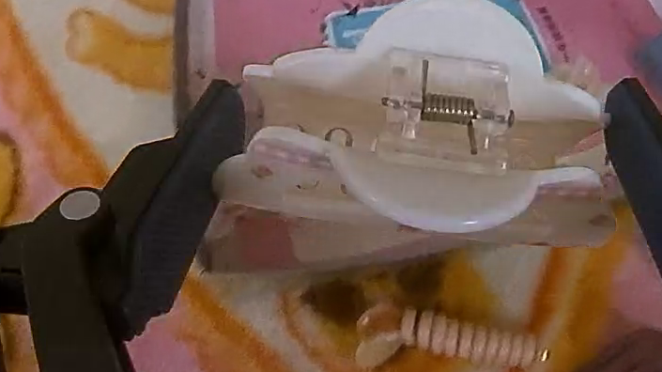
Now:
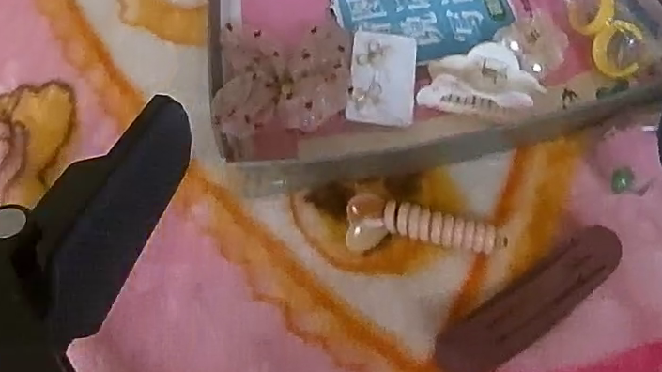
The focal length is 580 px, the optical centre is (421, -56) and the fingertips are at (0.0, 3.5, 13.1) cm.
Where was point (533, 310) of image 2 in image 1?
out of view
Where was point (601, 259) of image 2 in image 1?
[653, 365]
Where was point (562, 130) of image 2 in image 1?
[608, 207]
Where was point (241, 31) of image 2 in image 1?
[215, 72]
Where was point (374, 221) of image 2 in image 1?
[388, 334]
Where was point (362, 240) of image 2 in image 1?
[374, 354]
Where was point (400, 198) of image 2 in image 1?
[420, 306]
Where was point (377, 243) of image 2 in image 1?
[390, 357]
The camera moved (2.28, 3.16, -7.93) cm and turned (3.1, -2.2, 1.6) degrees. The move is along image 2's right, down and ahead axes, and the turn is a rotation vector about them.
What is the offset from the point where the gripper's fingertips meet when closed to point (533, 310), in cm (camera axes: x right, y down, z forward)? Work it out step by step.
Same point in image 1: out of view, so can't triangulate
Depth ~ 24.1 cm
Right of the camera ~ 5.5 cm
Down from the camera ~ 18.0 cm
Offset = (right, down, depth) - fingertips = (5.5, 18.0, 24.1) - (0.0, 3.5, 13.1) = (5.5, 14.5, 11.0) cm
Is that point where the fingertips would close? no
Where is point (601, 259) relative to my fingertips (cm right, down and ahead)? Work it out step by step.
Same point in image 1: (653, 365)
Lens distortion: too large to triangulate
Depth ~ 25.6 cm
Right of the camera ~ 9.3 cm
Down from the camera ~ 16.2 cm
Offset = (right, down, depth) - fingertips = (9.3, 16.2, 25.6) - (0.0, 3.5, 13.1) = (9.3, 12.7, 12.5) cm
Is that point where the fingertips would close? no
